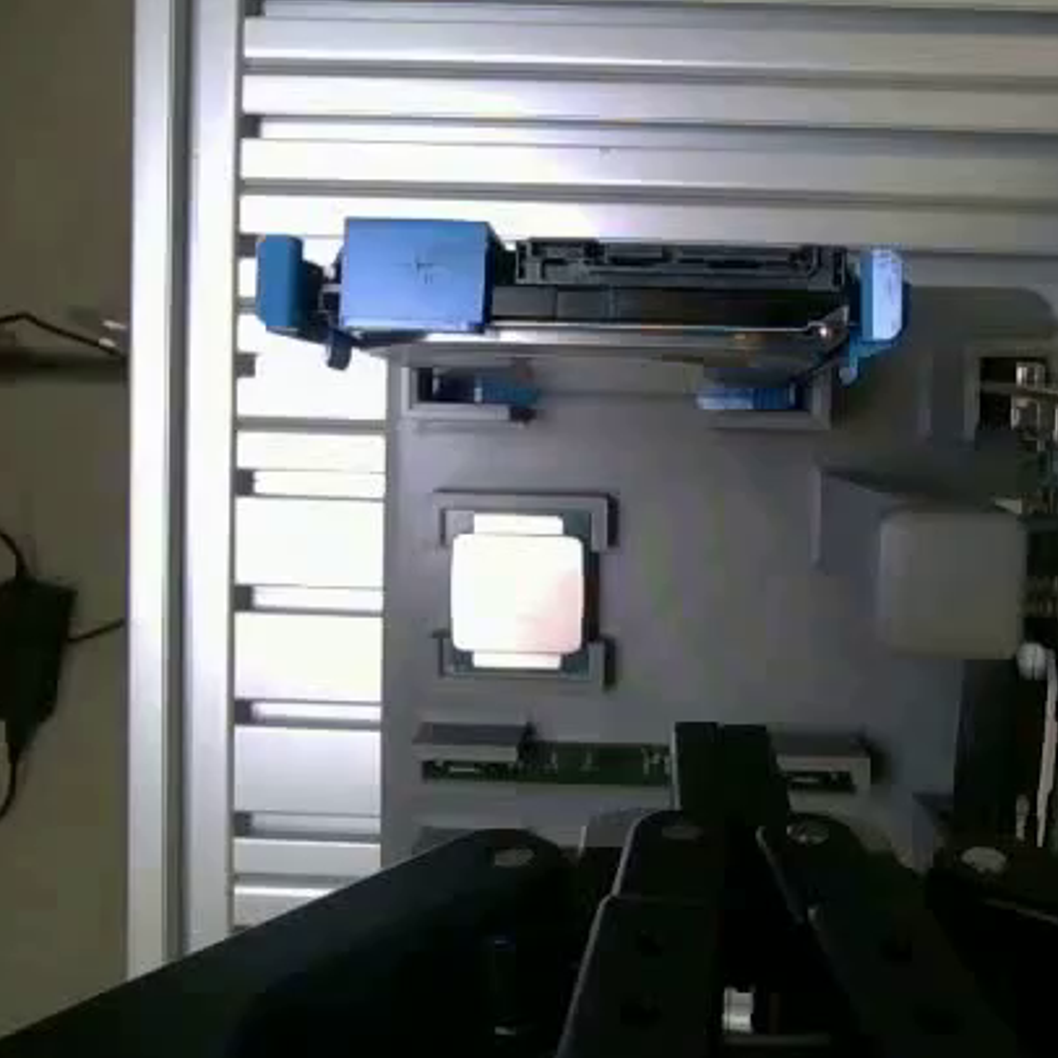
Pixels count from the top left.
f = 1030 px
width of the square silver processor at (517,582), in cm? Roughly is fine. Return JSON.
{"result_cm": 4}
